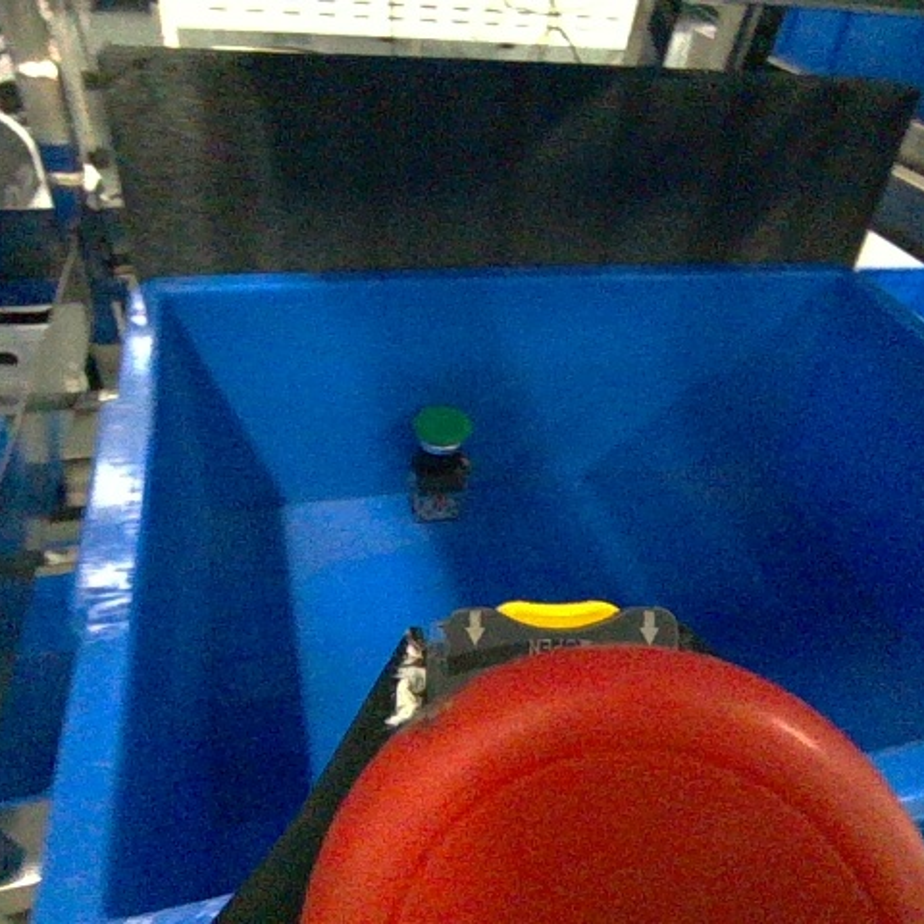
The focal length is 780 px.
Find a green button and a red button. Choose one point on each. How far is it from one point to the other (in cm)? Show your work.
Green button: at (441, 439), depth ≈ 49.1 cm
Red button: at (613, 819), depth ≈ 6.4 cm
Difference in the image plane ≈ 6.1 cm
Depth difference = 49.1 − 6.4 = 42.7 cm
Straight-line distance = √(difference in the image plane² + depth difference²) = √(6.1² + 42.7²) = 43.1 cm
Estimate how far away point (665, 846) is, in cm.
7.0
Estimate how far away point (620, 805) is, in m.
0.06
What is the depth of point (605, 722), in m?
0.07
